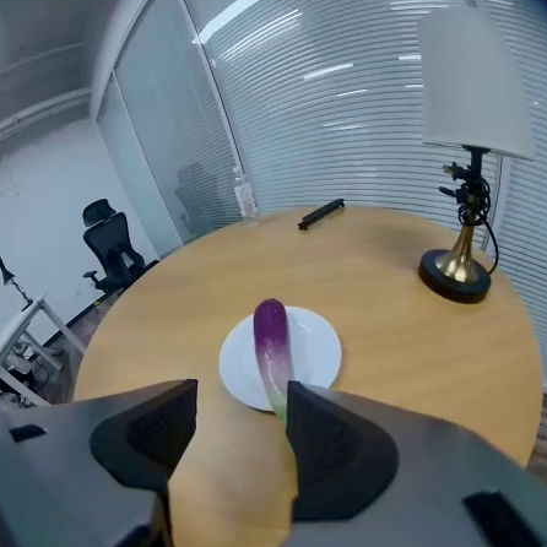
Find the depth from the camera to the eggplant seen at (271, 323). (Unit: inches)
~8.7in
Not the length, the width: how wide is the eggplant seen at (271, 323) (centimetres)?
~3.6cm
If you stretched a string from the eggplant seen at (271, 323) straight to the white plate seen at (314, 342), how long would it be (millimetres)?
~63mm
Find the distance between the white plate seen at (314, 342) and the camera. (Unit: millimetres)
~224mm
